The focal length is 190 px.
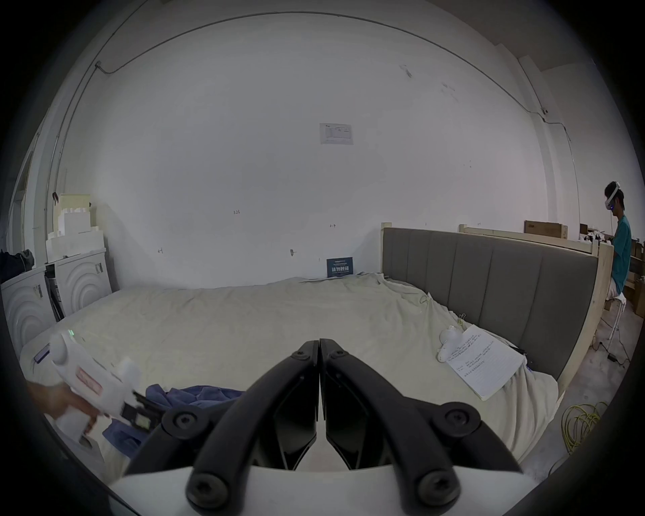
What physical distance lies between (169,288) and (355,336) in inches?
53.25

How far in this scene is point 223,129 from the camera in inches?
39.01

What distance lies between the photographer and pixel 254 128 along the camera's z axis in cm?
102.9

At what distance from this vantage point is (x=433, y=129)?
47.63 inches

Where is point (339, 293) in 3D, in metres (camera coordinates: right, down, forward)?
(0.082, 0.168, 0.912)

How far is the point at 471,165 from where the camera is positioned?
1.324 m

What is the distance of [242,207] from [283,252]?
1.291 feet

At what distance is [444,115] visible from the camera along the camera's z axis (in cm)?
119.6

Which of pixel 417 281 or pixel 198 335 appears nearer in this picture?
pixel 198 335

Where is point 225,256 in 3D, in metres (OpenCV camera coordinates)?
(-0.640, -0.015, 1.147)

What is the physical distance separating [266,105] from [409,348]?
1.550m

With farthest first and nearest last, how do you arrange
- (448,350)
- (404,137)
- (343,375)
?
(404,137) → (448,350) → (343,375)

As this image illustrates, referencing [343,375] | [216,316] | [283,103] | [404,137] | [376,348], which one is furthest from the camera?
[404,137]

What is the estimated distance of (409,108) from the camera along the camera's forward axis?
1.149 metres

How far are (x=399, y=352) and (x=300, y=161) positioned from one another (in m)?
1.162

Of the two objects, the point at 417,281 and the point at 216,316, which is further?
the point at 417,281

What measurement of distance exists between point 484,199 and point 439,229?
76.8 centimetres

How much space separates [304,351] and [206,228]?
1.281 meters

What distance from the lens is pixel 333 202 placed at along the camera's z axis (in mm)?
1207

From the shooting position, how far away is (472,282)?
0.482m

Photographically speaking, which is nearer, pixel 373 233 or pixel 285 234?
pixel 285 234

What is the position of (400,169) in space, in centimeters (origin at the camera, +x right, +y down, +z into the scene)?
(57.2, -65.7, 123.5)

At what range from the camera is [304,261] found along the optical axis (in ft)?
4.073
